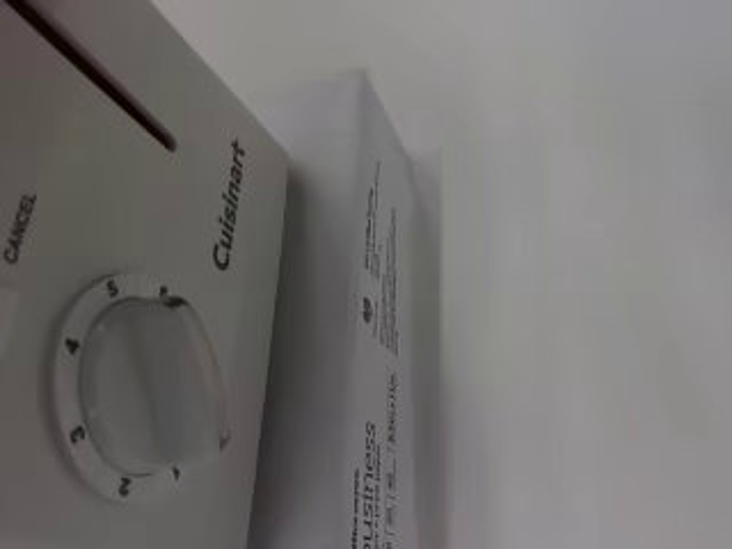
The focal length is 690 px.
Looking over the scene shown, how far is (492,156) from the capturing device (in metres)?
0.290

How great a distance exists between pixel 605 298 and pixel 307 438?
0.117 m

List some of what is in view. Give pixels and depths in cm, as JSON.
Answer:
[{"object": "printed box", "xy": [378, 378], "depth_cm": 22.3}, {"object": "numbered dial", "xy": [142, 387], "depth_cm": 15.8}]

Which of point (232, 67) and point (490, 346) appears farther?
point (232, 67)

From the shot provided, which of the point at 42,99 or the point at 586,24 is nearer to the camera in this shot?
the point at 42,99

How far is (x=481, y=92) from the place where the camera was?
0.308 meters

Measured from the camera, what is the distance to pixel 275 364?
213 millimetres

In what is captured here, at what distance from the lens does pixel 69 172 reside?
149 mm

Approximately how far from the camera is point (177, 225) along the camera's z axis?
0.586 ft

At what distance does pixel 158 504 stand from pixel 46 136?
0.083m

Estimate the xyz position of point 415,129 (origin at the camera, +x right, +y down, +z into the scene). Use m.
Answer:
(0.021, -0.066, 0.313)

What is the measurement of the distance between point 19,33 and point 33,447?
0.083 meters

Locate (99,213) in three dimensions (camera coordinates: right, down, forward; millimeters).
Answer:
(-60, -13, 154)

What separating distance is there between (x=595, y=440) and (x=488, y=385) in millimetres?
40

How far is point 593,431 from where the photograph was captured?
228 millimetres

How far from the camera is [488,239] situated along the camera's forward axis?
0.898ft

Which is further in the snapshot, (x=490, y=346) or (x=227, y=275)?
(x=490, y=346)

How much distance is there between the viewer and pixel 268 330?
0.696 feet
